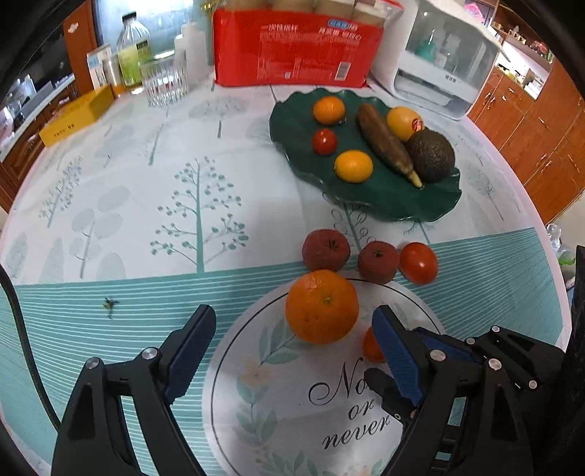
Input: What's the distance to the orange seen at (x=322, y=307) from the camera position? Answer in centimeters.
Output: Approx. 12.1 cm.
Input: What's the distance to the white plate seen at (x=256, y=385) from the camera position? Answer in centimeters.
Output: Approx. 12.6 cm.
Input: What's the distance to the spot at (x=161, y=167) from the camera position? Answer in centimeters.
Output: Approx. 20.1 cm.
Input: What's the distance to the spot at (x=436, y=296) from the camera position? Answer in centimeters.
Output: Approx. 16.8 cm.
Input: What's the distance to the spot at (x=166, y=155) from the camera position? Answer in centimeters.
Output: Approx. 21.0 cm.
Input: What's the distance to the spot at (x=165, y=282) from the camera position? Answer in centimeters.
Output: Approx. 15.0 cm.
